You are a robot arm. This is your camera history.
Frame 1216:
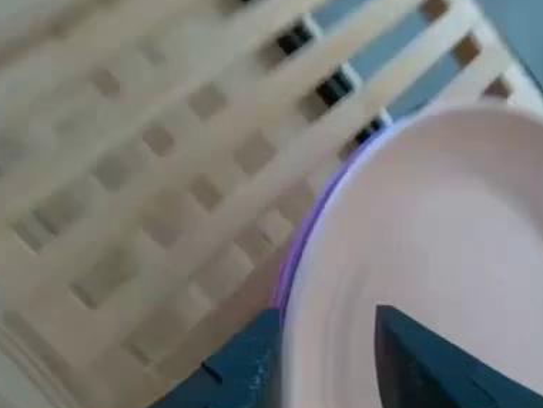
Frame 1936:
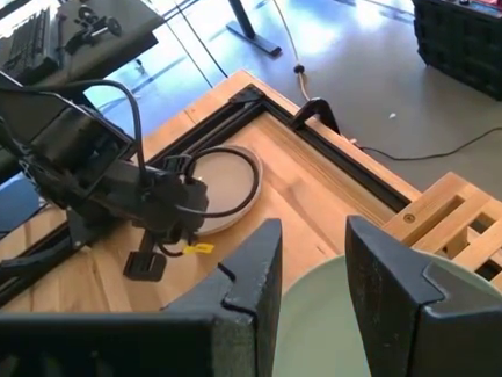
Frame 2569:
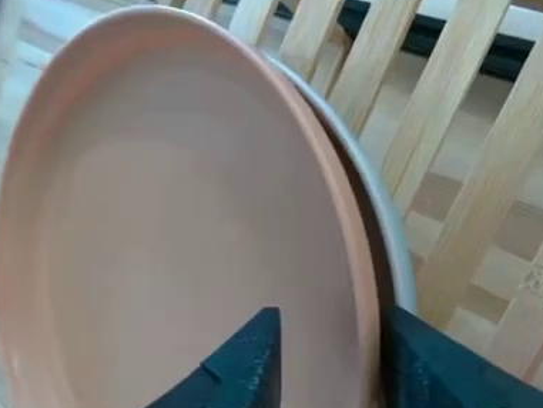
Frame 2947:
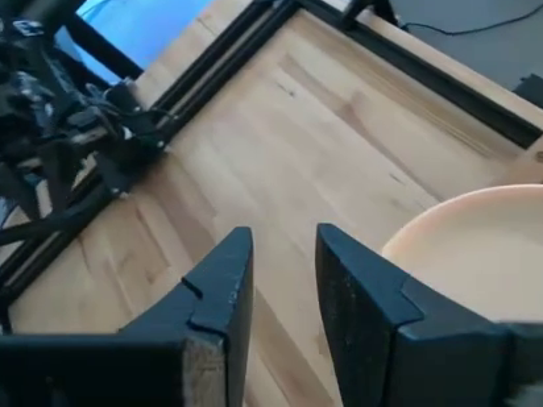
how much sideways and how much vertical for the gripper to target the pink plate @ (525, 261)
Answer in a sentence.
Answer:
Adjust 15.3 cm right and 8.0 cm down.
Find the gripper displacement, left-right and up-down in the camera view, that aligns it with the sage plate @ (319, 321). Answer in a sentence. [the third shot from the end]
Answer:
Shift it 2.1 cm right and 14.8 cm down.
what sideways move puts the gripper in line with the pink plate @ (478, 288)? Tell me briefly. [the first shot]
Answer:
About 6.7 cm right, I think.
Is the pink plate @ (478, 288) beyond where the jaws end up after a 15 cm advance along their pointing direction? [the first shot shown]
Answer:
no
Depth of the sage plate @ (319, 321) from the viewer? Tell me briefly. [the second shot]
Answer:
Close to 27.9 cm.
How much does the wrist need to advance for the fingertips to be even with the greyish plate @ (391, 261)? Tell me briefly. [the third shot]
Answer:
About 0.6 cm.
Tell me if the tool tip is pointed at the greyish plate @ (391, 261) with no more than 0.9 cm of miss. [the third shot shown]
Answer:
no
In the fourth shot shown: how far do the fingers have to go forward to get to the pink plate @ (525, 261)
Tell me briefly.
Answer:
11.6 cm.
